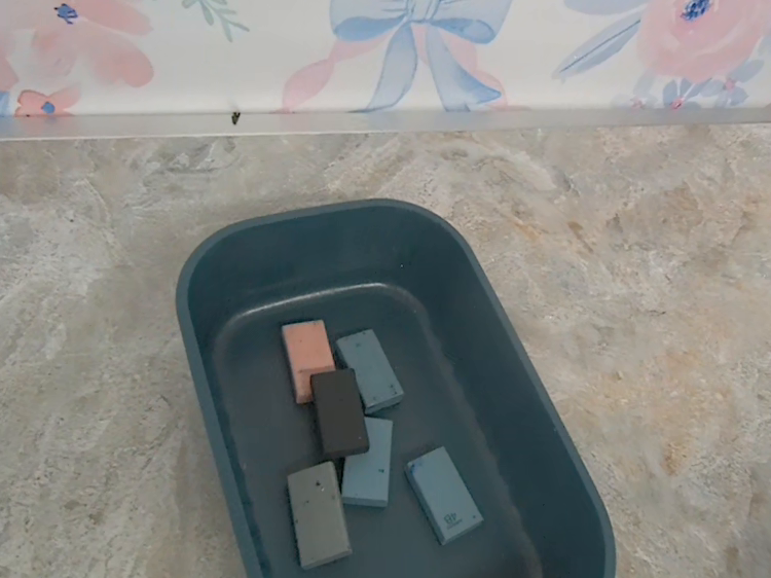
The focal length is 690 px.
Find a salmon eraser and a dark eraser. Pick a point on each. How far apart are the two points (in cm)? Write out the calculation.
Salmon eraser: at (305, 339), depth ≈ 40.0 cm
Dark eraser: at (339, 407), depth ≈ 37.2 cm
Difference across the image ≈ 4.0 cm
Depth difference = 40.0 - 37.2 = 2.8 cm
Total distance = sqrt(difference across the image^2 + depth difference^2) = sqrt(4.0^2 + 2.8^2) = 4.9 cm
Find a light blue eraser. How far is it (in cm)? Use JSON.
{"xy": [367, 468], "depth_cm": 36.8}
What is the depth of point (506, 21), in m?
0.55
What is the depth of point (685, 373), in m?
0.48
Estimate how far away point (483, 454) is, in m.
0.40
